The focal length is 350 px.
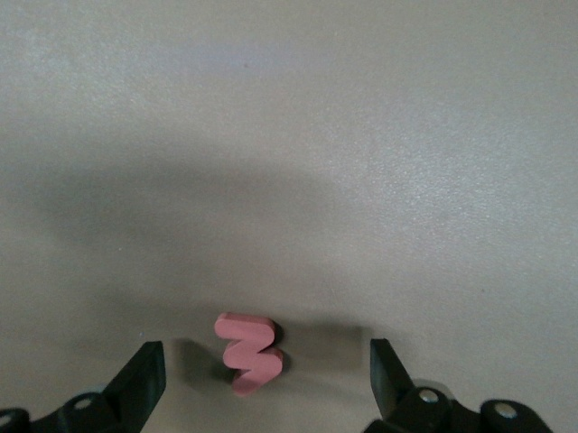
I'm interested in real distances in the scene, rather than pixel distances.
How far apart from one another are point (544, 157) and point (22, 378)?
0.829 feet

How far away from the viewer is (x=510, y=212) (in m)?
0.152

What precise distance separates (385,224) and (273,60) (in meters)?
0.084

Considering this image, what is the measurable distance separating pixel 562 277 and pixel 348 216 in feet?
0.329

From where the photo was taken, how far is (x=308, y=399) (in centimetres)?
16.0

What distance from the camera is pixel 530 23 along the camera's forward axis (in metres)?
0.144

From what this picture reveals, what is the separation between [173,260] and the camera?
153 mm

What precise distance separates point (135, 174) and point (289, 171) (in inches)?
2.62

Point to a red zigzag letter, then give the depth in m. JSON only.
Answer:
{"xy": [250, 351], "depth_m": 0.150}

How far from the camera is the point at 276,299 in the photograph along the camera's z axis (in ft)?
0.509

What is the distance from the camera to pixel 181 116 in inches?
5.82

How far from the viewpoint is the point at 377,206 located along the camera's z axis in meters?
0.151

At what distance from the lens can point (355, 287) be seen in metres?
0.155

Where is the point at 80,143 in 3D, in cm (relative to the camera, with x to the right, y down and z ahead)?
(-9.0, -3.2, 14.9)

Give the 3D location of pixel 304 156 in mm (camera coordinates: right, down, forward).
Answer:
(6, -26, 149)
